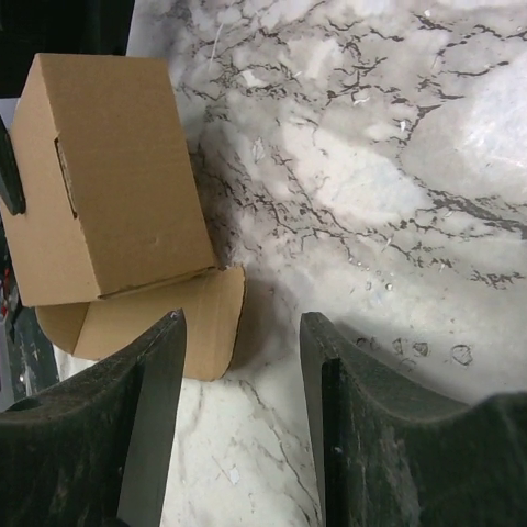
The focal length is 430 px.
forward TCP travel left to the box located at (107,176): 4.9 cm
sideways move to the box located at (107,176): left: 5.1 cm
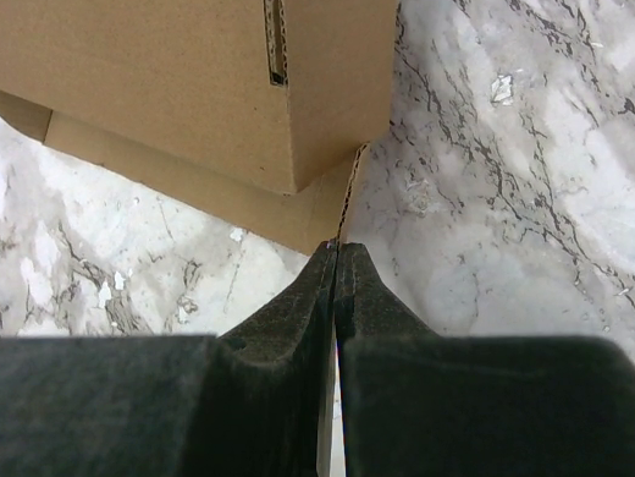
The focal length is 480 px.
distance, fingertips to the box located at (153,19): 8.3 cm
